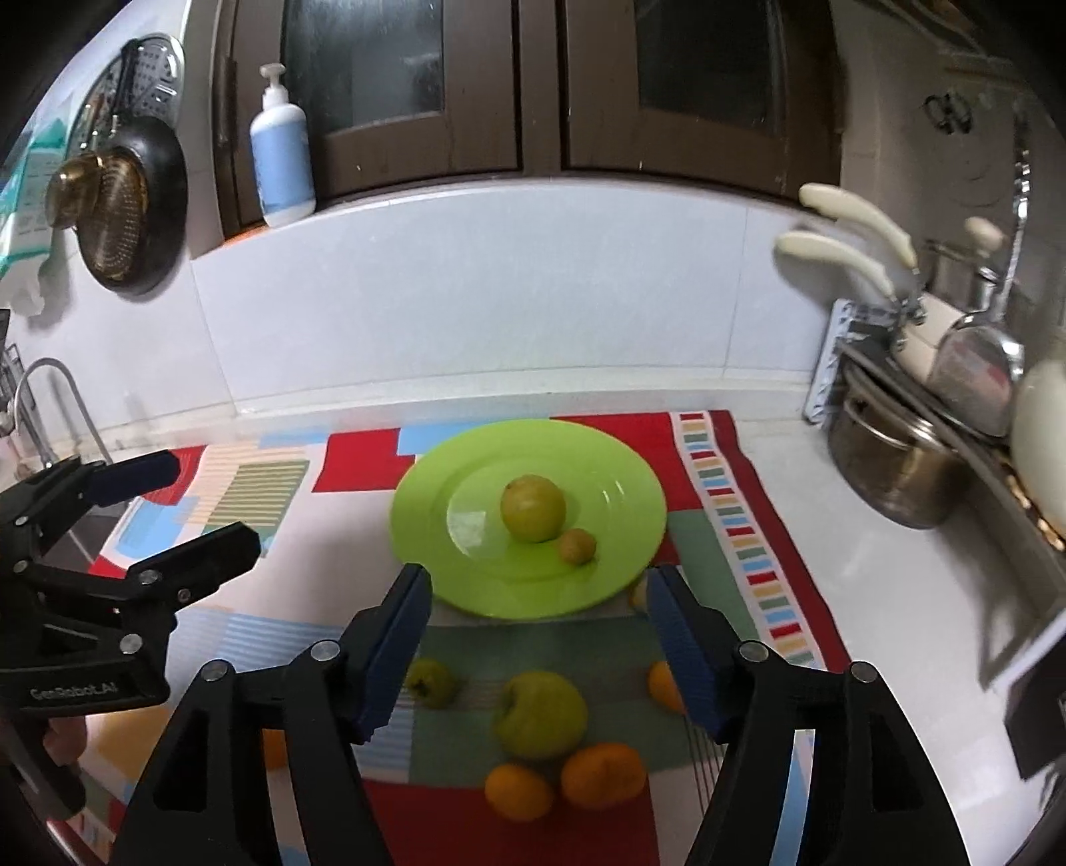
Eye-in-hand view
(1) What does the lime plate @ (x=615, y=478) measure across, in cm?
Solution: 21.6 centimetres.
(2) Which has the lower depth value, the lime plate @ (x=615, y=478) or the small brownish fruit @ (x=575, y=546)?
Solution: The small brownish fruit.
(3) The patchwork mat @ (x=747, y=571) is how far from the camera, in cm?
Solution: 27.9 centimetres.
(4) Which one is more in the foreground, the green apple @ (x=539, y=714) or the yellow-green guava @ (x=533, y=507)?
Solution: The green apple.
